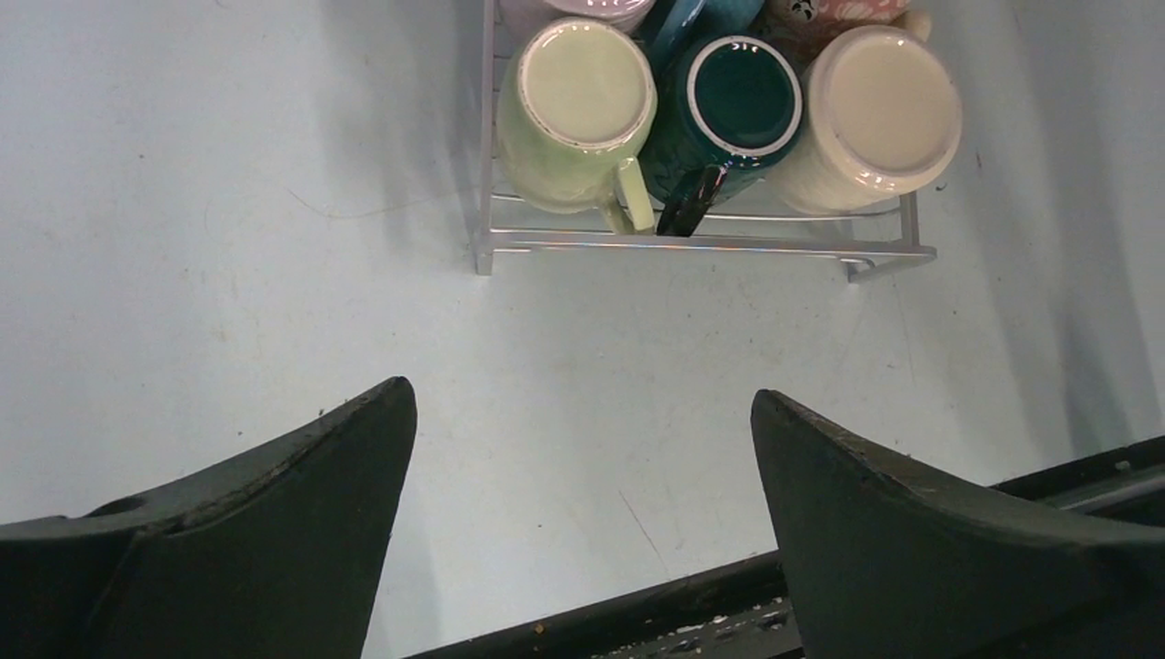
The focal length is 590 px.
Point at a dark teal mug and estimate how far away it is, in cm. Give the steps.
Position in the image: (726, 129)
Opposite edges: (662, 78), (752, 181)
Size in the image = sqrt((752 - 662)**2 + (181 - 78)**2) = 137 px
Actual size ~ 7.8 cm
Distance from the camera = focal length * actual size / size in the image = 590 * 7.8 / 137 = 33.6 cm
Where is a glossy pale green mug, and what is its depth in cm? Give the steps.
Position in the image: (576, 103)
Opposite edges: (497, 124), (650, 126)
Size in the image = sqrt((650 - 497)**2 + (126 - 124)**2) = 153 px
Actual size ~ 8.5 cm
Distance from the camera = focal length * actual size / size in the image = 590 * 8.5 / 153 = 32.8 cm
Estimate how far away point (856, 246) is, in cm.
40.1
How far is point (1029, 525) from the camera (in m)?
0.07
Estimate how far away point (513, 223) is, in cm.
42.9
